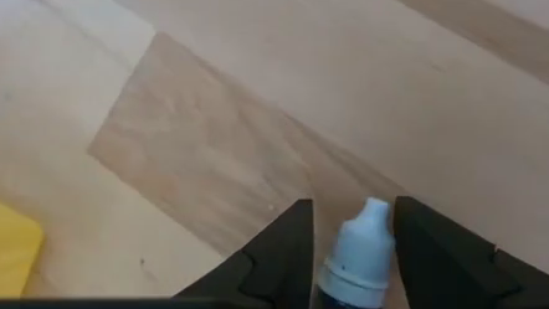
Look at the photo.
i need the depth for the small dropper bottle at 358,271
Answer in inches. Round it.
4 inches

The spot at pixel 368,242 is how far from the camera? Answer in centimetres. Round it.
10 centimetres

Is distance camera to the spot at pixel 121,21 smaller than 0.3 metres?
yep

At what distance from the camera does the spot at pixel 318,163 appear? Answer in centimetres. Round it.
12 centimetres

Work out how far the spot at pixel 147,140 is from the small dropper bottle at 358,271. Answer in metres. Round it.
0.08 metres

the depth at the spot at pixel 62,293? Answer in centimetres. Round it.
14 centimetres

